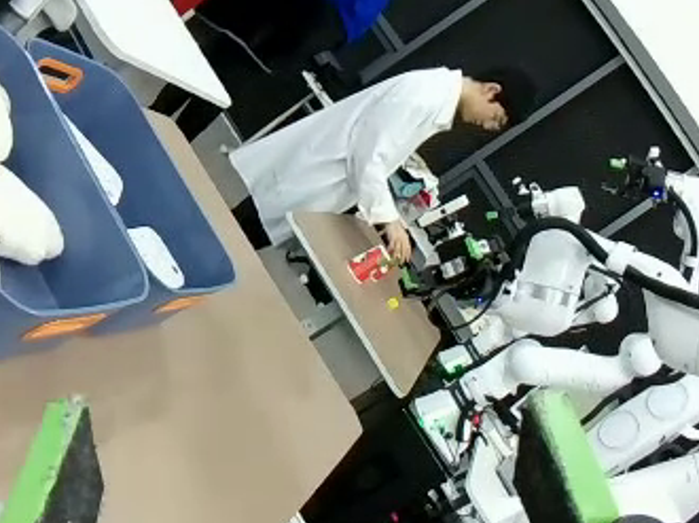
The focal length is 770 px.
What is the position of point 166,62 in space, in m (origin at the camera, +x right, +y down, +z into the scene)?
(-0.371, -0.402, 1.493)

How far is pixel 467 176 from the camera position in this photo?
13.514 feet

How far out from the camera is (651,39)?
144.31 inches

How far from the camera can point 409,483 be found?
2.070m

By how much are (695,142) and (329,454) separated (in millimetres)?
3326

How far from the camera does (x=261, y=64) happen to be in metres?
4.132

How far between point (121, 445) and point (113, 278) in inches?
5.37

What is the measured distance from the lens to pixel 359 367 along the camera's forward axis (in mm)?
2354

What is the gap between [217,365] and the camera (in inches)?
33.11

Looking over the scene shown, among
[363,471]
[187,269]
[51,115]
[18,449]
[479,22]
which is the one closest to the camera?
[18,449]

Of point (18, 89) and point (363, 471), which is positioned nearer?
point (18, 89)

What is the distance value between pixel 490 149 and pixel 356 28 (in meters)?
0.971

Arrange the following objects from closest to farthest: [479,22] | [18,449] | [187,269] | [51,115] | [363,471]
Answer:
1. [18,449]
2. [51,115]
3. [187,269]
4. [363,471]
5. [479,22]

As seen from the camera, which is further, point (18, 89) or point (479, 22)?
point (479, 22)

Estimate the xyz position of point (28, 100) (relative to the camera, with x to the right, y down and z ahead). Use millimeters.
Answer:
(-278, -137, 617)

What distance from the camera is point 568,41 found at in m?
3.974

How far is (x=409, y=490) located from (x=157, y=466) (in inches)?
61.10

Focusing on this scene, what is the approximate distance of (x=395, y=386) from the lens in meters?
2.077

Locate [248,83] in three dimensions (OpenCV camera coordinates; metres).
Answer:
(-0.582, -1.032, 4.358)

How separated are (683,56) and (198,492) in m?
3.703

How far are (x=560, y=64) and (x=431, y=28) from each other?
2.497 feet

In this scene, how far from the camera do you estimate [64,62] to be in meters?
0.722
